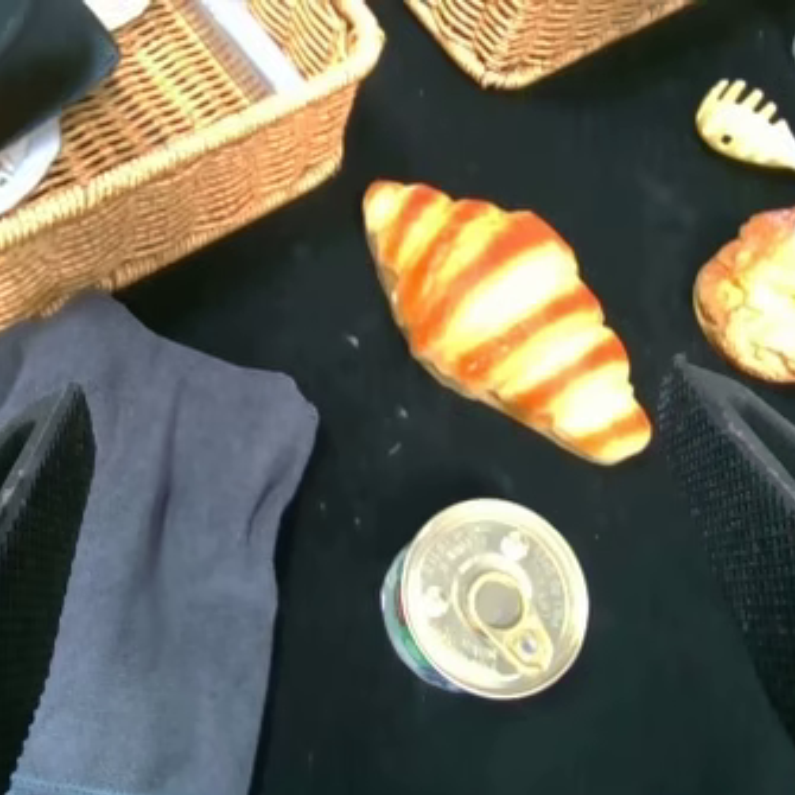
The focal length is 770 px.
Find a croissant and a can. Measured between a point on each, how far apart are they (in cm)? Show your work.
Croissant: pixel (494, 300), depth ≈ 29.7 cm
Can: pixel (482, 592), depth ≈ 25.9 cm
Offset across the image ≈ 10.6 cm
Depth offset = 29.7 − 25.9 = 3.8 cm
Total distance = √(offset across the image² + depth offset²) = √(10.6² + 3.8²) = 11.3 cm
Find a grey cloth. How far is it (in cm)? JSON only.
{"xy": [134, 770], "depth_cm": 24.0}
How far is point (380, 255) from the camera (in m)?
0.323
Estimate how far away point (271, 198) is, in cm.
33.2
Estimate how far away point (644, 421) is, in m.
0.313
